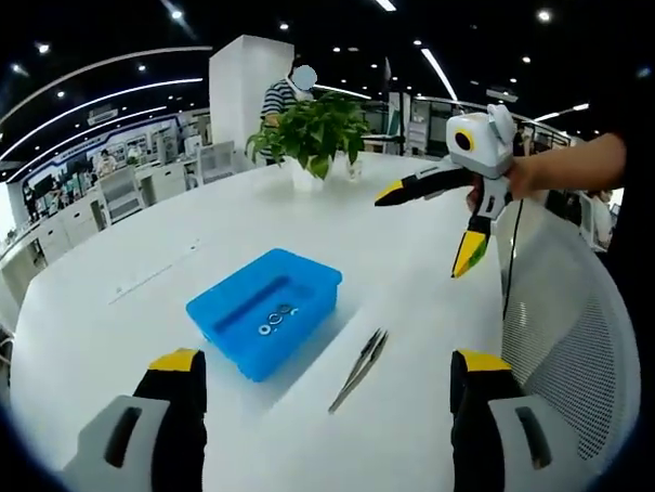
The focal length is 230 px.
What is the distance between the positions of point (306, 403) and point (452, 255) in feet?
1.252

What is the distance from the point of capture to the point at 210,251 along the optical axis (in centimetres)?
43.8

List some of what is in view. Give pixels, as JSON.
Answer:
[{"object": "container", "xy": [248, 353]}]

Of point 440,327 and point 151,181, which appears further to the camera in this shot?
point 151,181

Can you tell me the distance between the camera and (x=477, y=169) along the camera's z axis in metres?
0.212

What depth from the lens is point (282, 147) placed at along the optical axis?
0.662m

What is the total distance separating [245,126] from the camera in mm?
2677

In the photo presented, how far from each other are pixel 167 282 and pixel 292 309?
0.833 feet

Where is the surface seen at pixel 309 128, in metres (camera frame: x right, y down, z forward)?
(-0.052, -0.336, 0.594)

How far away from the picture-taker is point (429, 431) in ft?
0.483

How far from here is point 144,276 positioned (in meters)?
0.354

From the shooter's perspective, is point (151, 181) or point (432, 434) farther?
point (151, 181)

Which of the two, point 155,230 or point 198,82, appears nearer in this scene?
point 155,230

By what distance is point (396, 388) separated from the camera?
19.7 centimetres

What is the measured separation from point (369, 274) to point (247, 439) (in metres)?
0.297

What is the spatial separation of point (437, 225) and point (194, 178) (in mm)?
2616

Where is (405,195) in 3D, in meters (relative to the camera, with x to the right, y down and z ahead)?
(0.094, -0.061, 0.262)

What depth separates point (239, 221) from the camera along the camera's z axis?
57.0 cm
